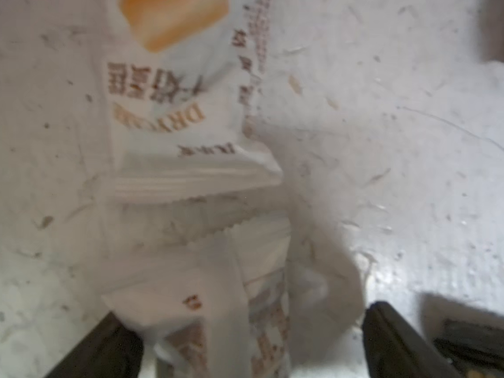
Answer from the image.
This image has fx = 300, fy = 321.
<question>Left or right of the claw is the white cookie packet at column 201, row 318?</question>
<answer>left</answer>
